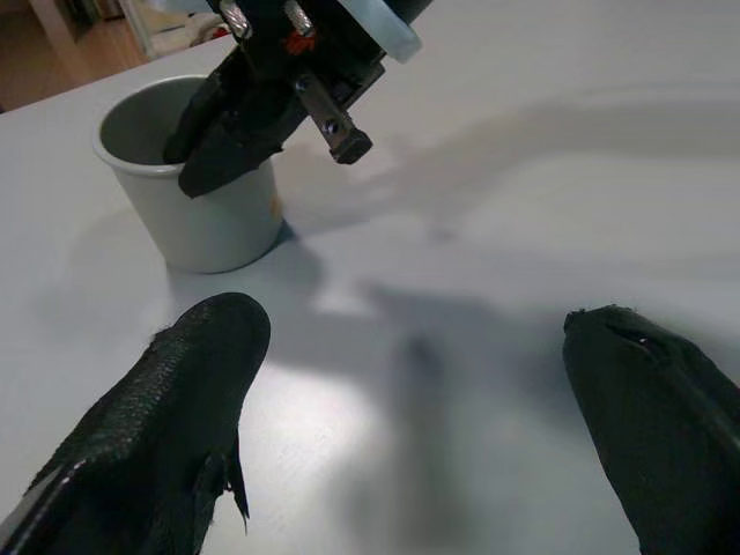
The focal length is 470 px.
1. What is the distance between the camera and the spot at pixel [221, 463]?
About 6.8 centimetres.
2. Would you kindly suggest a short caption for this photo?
Robot gripper holding a cup on a white table
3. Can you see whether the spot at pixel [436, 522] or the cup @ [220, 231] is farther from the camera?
The cup @ [220, 231] is farther.
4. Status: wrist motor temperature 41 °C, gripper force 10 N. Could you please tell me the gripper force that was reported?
10 N
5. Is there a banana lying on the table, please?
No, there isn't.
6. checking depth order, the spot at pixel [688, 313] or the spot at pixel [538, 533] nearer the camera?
Going with the spot at pixel [538, 533].
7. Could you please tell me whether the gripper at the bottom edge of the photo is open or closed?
It is open.
